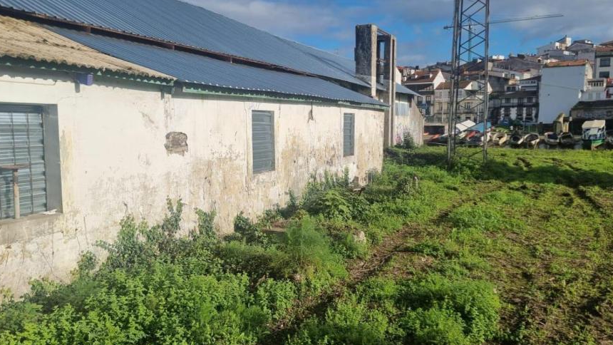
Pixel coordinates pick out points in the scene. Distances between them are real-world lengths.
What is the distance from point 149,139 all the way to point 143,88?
0.75 m

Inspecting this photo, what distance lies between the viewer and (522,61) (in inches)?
3066

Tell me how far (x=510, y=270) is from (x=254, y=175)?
16.6ft

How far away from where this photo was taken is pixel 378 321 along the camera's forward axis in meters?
5.00

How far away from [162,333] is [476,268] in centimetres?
470

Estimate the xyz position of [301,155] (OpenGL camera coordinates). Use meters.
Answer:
(-0.13, 0.42, -11.15)

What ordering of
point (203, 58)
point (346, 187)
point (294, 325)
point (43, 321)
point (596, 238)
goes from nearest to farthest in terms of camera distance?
point (43, 321) < point (294, 325) < point (596, 238) < point (203, 58) < point (346, 187)

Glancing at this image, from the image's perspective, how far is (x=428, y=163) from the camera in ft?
62.8

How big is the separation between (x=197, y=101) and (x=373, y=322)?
4.71 meters

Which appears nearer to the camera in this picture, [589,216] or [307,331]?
[307,331]

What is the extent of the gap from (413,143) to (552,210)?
15907 millimetres

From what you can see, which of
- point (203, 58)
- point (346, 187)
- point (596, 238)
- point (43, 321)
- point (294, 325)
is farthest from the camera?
point (346, 187)

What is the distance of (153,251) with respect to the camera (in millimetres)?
6753

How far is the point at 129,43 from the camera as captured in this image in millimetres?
8666

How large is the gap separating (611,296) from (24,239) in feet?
23.8

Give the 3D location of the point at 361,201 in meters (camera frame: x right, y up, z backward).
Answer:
(1.34, -0.70, -10.86)

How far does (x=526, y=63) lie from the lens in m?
77.0

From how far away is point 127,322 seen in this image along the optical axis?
15.0 ft

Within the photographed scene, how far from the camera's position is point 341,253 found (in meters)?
7.48

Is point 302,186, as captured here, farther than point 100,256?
Yes

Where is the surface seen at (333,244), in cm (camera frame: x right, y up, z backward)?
(47, -124, -772)

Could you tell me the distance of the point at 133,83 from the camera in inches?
253

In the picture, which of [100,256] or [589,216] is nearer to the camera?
[100,256]
